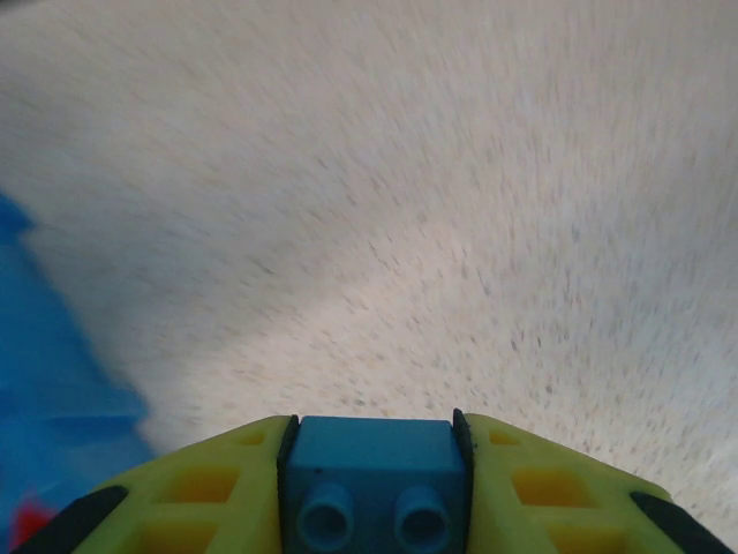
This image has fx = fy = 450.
The point at <533, 227> is at a depth of 29.3 cm.
From the lens, the light blue lego at <375, 468> is about 7.2 cm away.
The point at <723, 238> is at a depth of 30.1 cm.
The estimated depth of the point at <122, 397> from the camera is 23.0 cm.
Between the point at <603, 279> and the point at <541, 75>, the one that comes first in depth is the point at <603, 279>.
In camera coordinates, the point at <612, 229> has a depth of 29.7 cm.
